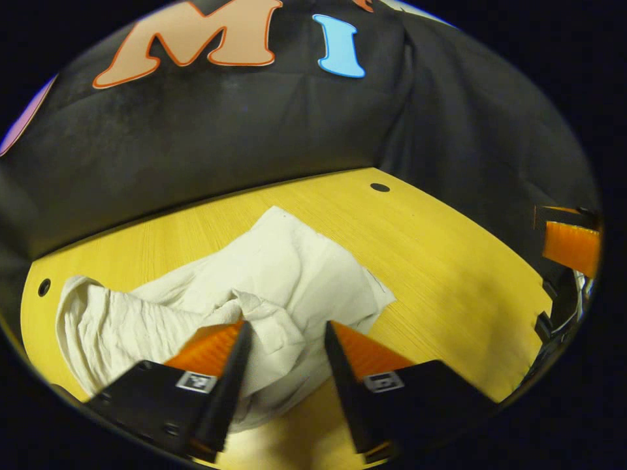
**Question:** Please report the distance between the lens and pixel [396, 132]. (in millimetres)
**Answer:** 553 millimetres

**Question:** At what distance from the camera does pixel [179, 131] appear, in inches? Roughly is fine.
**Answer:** 10 inches

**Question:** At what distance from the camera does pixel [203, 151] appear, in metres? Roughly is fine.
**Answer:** 0.31 metres

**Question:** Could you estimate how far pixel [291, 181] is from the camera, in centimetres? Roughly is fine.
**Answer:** 48 centimetres

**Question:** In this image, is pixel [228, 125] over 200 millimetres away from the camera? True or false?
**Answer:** true

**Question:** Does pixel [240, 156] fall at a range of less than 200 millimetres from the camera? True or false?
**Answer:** false

